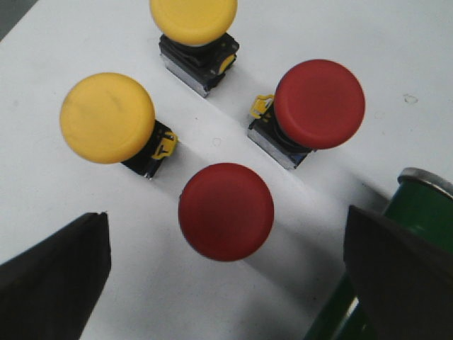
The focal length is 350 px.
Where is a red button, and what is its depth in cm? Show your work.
Position in the image: (225, 201)
Edge pixels: (226, 163), (226, 260)
Apparent span = 260 - 163 = 97 px
True span ≈ 3.8 cm
Distance from the camera = focal length × true span / apparent span = 350 × 3.8 / 97 = 13.7 cm
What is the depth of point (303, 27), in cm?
23.3
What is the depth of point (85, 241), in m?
0.088
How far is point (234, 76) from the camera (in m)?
0.226
